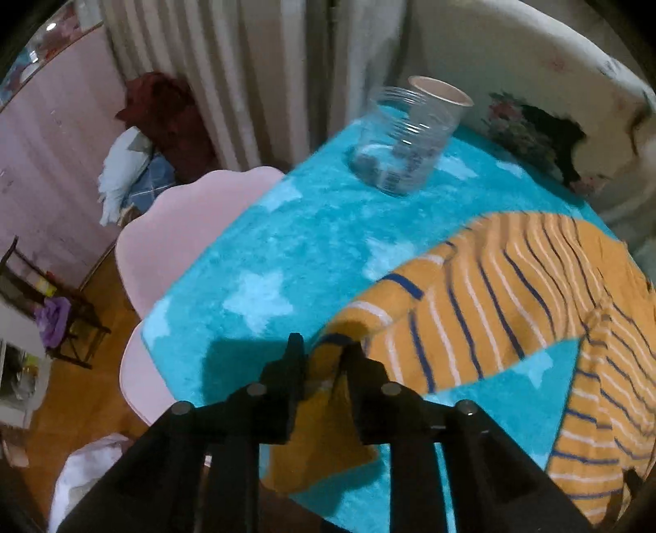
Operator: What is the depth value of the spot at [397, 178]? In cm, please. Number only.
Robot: 21.3
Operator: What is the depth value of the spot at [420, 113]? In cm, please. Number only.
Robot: 18.7
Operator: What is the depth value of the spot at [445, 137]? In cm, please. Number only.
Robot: 17.6
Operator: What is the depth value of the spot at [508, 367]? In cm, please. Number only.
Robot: 14.6
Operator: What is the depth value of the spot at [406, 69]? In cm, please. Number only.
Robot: 27.9
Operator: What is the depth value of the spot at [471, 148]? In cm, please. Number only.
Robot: 27.5
